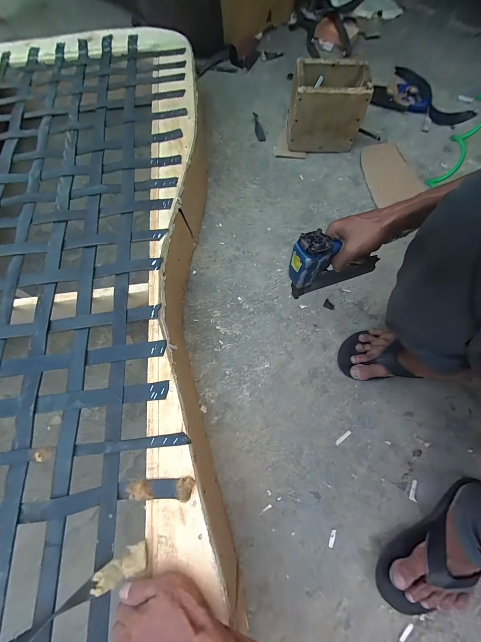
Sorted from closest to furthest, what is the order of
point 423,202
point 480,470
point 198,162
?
point 423,202, point 480,470, point 198,162

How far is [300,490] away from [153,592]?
0.302 m

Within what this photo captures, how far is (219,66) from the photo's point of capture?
3.181 ft

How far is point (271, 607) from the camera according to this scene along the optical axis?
0.454 metres

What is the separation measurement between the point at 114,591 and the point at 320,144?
1098 mm

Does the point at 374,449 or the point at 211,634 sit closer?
the point at 211,634

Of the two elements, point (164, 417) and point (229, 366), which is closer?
point (164, 417)

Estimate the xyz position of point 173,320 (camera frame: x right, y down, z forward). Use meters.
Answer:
(-0.164, -0.001, 0.638)

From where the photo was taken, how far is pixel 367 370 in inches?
22.17

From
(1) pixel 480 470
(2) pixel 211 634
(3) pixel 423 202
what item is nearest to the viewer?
(2) pixel 211 634

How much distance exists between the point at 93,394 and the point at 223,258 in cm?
44.1

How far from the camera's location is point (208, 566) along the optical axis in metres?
0.353

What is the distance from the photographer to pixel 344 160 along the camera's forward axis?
826 millimetres

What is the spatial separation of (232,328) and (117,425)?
318 mm

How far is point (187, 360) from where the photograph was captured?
0.607 metres

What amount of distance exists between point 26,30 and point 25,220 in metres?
1.419

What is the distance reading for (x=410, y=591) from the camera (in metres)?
0.429

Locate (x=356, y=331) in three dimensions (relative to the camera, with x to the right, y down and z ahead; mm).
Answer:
(279, 24, 624)

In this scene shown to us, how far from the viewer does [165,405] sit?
0.428m

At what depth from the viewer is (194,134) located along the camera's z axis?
0.648 metres

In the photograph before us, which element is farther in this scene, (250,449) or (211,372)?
(211,372)

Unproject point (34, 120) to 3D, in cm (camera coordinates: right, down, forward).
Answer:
(-54.5, -52.8, 68.6)

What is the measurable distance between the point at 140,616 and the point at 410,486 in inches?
19.50
